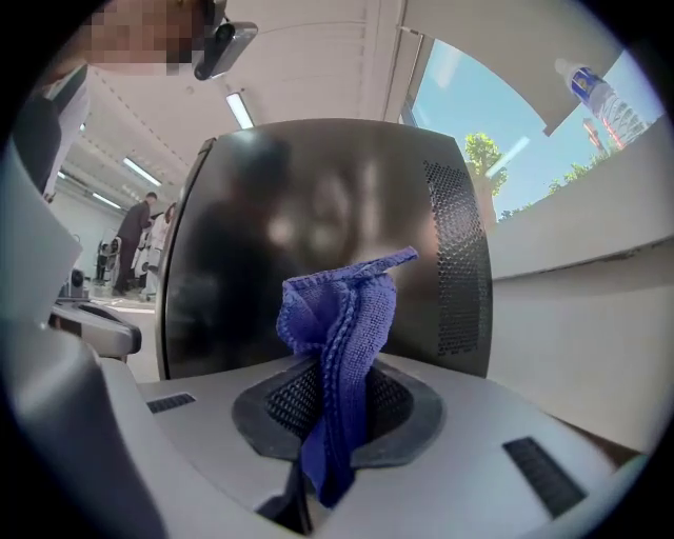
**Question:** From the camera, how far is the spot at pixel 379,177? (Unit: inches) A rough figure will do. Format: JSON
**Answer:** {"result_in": 6}

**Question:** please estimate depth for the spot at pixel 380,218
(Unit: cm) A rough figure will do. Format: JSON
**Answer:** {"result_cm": 14}

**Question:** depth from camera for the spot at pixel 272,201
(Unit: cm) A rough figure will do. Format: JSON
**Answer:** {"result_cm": 14}

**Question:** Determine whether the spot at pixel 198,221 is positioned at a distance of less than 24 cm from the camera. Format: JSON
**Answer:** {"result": true}

